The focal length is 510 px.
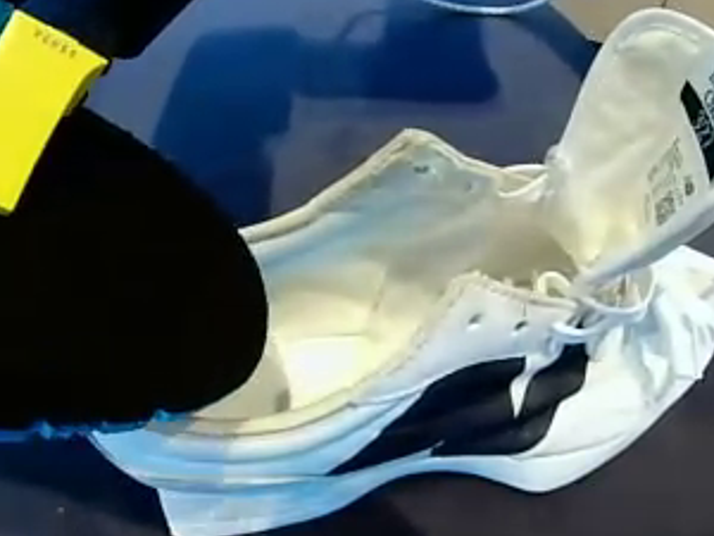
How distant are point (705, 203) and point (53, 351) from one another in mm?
137

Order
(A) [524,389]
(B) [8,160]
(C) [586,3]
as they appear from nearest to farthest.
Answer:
(B) [8,160] < (A) [524,389] < (C) [586,3]

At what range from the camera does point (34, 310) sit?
7.9cm

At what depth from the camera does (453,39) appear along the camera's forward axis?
0.452m

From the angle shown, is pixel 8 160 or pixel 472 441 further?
pixel 472 441

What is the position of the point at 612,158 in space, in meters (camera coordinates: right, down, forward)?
(0.080, -0.039, 0.144)

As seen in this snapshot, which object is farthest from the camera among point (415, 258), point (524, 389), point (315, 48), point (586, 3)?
point (586, 3)

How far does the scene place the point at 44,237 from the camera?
0.086 metres

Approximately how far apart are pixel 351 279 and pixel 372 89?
241 mm

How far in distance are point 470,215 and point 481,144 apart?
0.193 metres

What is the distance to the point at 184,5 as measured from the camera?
0.527 feet

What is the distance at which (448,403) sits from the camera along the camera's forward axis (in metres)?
0.145

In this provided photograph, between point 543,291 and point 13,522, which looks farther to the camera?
point 13,522

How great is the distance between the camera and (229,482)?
0.466ft

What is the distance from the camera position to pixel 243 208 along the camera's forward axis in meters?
0.294

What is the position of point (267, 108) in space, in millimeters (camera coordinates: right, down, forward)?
(-66, -122, 361)

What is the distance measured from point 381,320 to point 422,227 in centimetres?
4.5

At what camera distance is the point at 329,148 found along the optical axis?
33.0 centimetres

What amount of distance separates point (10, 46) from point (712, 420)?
0.324 metres

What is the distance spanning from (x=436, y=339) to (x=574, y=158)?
0.081m

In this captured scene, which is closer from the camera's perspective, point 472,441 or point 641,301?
point 641,301

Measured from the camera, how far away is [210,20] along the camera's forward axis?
478 mm

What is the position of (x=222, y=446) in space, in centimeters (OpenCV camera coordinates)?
(-3.7, 4.7, 12.5)
